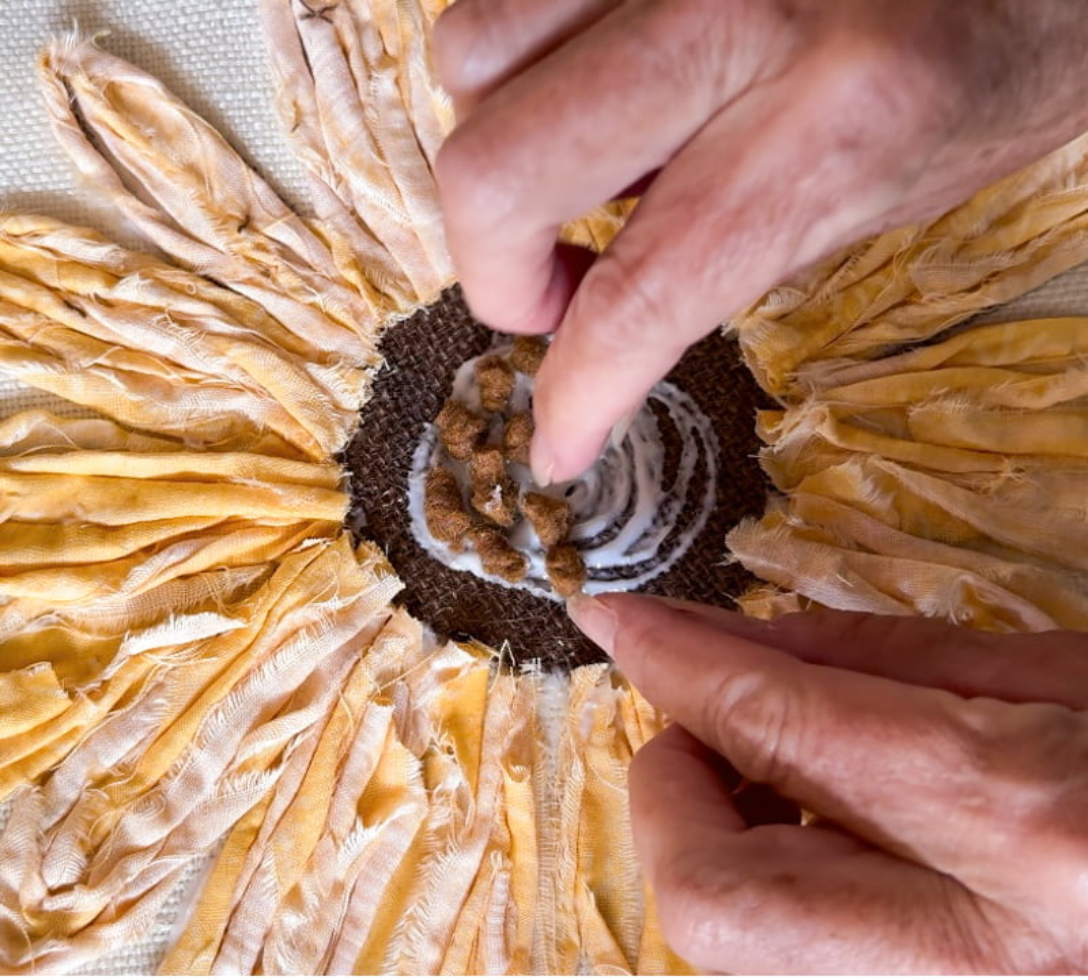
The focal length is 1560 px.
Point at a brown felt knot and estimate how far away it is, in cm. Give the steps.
Pixel: (445, 507)
Opposite edges: (435, 468), (454, 546)
Size in the image = √((454 - 435)² + (546 - 468)²) = 80 px
True size ≈ 1.5 cm
Depth = focal length × true size / size in the image = 1560 × 1.5 / 80 = 29.2 cm
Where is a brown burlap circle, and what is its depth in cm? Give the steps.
Pixel: (506, 606)
Opposite edges: (347, 467), (763, 504)
Size in the image = √((763 - 347)² + (504 - 467)²) = 418 px
True size ≈ 7.7 cm
Depth = focal length × true size / size in the image = 1560 × 7.7 / 418 = 28.7 cm
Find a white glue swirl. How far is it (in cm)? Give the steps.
Pixel: (599, 500)
Opposite edges: (408, 494), (716, 492)
Size in the image = √((716 - 408)² + (494 - 492)²) = 308 px
True size ≈ 5.7 cm
Depth = focal length × true size / size in the image = 1560 × 5.7 / 308 = 28.9 cm
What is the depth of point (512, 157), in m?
0.191
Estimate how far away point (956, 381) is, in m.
0.274
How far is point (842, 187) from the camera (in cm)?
19.6
